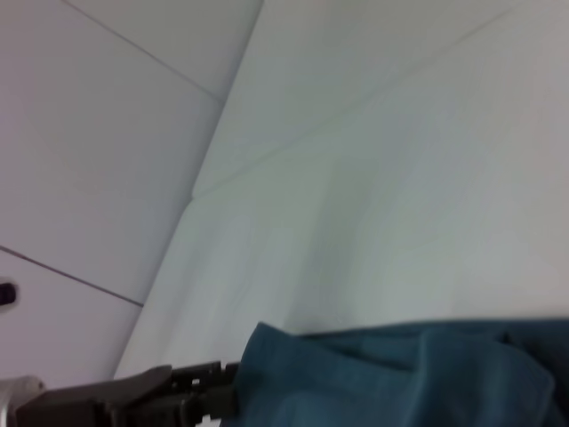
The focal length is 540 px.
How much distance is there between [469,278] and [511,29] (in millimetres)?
182

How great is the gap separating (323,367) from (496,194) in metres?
0.154

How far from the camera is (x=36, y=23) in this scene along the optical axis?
80.7 centimetres

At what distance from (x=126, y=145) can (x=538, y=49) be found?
0.666 metres

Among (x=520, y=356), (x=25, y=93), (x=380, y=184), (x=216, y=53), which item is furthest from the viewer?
(x=216, y=53)

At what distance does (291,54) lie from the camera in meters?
0.765

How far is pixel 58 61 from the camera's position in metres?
0.818

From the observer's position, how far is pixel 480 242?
30.3 centimetres

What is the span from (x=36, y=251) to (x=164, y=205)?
204 mm

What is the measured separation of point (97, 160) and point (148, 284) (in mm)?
205

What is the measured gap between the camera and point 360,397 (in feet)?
1.048

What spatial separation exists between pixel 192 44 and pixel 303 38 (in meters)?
0.291

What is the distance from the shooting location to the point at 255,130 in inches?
29.28

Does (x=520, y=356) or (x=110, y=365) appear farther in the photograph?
(x=110, y=365)

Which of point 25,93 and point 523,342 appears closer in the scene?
point 523,342

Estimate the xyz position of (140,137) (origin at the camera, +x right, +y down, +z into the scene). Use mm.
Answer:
(-241, -128, 874)

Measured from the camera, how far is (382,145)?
1.445 feet

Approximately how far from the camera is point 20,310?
2.413 ft

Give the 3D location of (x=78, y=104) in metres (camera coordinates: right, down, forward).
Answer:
(-0.320, -0.170, 0.825)

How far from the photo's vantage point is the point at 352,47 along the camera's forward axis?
58.6 centimetres

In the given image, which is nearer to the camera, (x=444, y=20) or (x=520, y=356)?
(x=520, y=356)

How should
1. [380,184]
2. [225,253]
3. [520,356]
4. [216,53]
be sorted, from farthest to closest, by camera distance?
[216,53] → [225,253] → [380,184] → [520,356]

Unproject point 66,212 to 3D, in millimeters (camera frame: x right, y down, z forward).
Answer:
(-324, -6, 789)
